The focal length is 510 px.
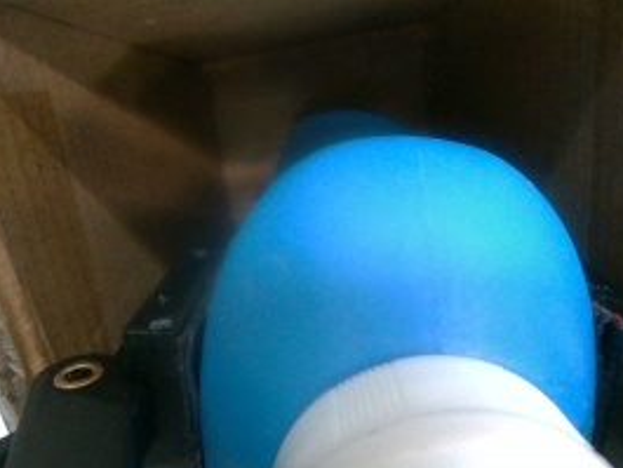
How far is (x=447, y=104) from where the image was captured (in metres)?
0.185

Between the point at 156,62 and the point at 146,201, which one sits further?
the point at 156,62

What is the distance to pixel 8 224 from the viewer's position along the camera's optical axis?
0.235 ft

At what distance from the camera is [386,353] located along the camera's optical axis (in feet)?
0.211

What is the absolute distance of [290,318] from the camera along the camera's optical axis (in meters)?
0.067

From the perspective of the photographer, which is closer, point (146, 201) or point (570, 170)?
point (570, 170)

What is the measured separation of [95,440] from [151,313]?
2.1 cm

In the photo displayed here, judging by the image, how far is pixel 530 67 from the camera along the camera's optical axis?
0.114 meters

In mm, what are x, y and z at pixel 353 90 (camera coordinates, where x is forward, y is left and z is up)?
(214, -18, 60)

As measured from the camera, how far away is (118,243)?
3.92 inches

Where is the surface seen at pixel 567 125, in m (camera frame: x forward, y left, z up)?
(0.101, -0.051, 0.022)

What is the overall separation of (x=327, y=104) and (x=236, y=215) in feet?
0.205

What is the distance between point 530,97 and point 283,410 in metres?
0.091

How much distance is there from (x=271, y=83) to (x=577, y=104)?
0.141 metres

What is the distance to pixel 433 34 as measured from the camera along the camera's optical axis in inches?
7.59

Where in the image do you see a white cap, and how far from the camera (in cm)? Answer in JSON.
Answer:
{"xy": [450, 448], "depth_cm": 4.8}

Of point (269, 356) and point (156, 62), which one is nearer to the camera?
point (269, 356)

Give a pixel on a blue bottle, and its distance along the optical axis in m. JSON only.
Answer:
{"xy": [403, 302], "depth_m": 0.064}

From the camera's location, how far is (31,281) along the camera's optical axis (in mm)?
75
